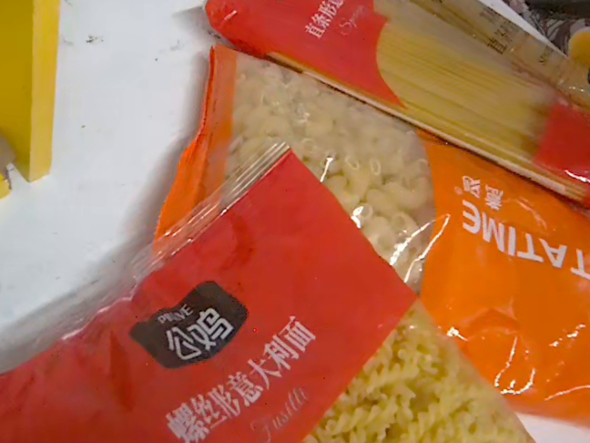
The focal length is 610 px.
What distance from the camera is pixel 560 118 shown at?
1.228 ft

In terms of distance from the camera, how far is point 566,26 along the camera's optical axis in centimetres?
62.6

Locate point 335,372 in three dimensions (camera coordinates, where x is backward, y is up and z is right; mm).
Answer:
(-234, -52, 14)

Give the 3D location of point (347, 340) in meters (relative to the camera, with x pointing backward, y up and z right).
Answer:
(-0.243, -0.042, 0.019)

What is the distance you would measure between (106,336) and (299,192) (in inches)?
4.09

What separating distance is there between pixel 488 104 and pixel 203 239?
20.2 cm

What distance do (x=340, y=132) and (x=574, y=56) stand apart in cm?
29.3

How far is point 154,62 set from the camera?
1.239 feet

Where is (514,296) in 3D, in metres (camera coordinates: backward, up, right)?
(-0.310, -0.033, 0.106)

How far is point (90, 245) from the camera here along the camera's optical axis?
0.291 metres

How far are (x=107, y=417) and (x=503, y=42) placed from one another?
39.3cm

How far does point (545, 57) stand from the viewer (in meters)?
0.481

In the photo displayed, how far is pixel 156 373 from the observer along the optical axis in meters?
0.224

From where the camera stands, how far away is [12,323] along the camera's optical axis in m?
0.259

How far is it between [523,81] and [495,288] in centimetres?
15.2

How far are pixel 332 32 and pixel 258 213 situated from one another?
0.161 meters

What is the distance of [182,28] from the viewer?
404 millimetres

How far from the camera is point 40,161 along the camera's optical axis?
0.963 ft
